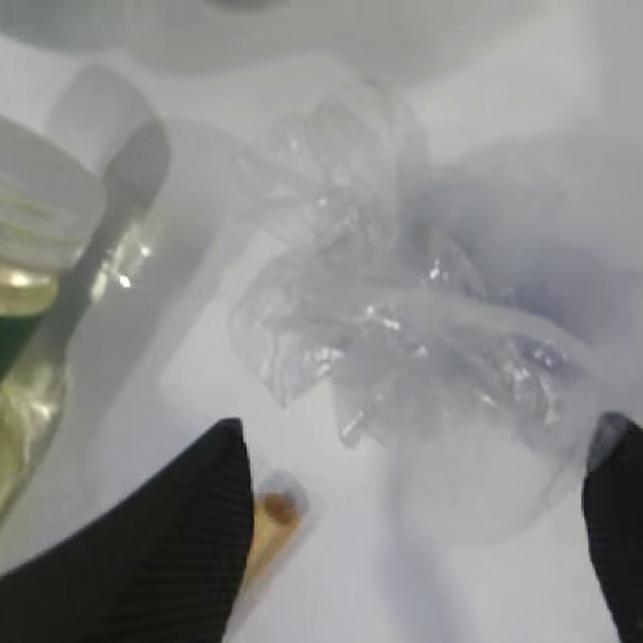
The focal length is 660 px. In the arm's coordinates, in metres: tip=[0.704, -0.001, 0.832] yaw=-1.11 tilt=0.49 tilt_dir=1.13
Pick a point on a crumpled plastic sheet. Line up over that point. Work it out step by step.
Crumpled plastic sheet: at (391, 348)
Where the gripper would land: (456, 397)
Gap right in the picture ≈ -0.016 m
Gap up in the picture ≈ 0.010 m
Picture right, in the arm's axes = (cos(yaw), sin(yaw)) = (cos(-1.11), sin(-1.11)) = (0.445, -0.896)
Picture up, in the arm's axes = (-sin(yaw), cos(yaw)) = (0.896, 0.445)
Move = gap right × picture right + gap up × picture up = -0.016 × (0.445, -0.896) + 0.010 × (0.896, 0.445) = (0.002, 0.019) m
Target = tip + move = (0.704, -0.001) + (0.002, 0.019) = (0.706, 0.018) m
Distance to move = √(0.002² + 0.019²) = 0.019 m
Lined up before the move (within 0.02 m)? 0.019 < 0.02, so yes
